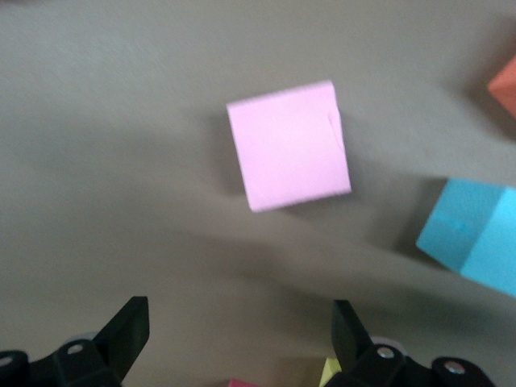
**Say the depth of the orange block at column 502, row 86. Report lengths in inches.**
8.3

**What's the camera depth reading for the pink block at column 287, row 132 in inches?**
6.9

**Width of the pink block at column 287, row 132 please. Report lengths in inches.**
2.4

